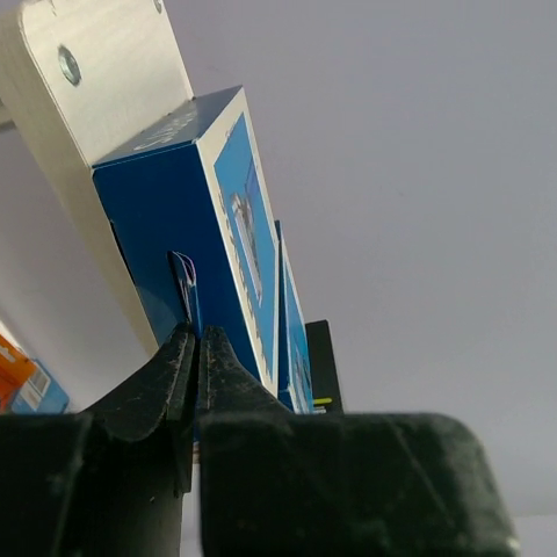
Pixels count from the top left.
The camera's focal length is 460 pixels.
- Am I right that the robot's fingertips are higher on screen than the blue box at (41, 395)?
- yes
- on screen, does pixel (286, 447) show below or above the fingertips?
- below
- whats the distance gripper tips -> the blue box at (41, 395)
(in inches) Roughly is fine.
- 16 inches
